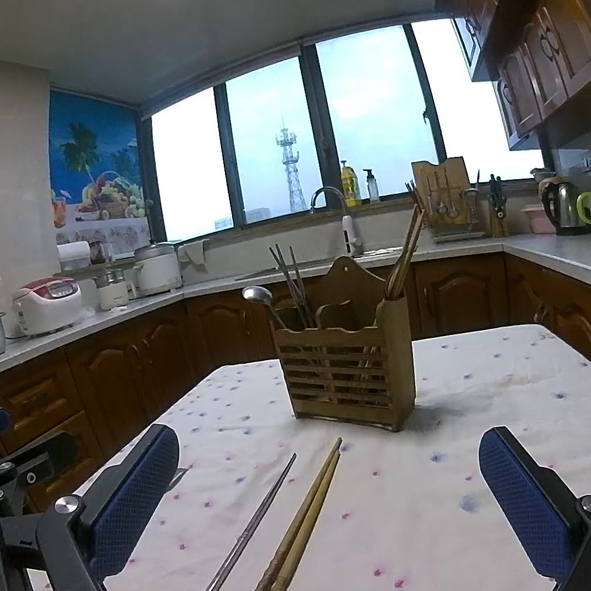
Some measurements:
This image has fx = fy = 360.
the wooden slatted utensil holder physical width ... 6.2 inches
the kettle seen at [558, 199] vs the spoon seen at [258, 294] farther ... The kettle
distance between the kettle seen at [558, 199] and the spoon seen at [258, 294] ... 54.3 inches
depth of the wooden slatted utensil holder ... 15.0 inches
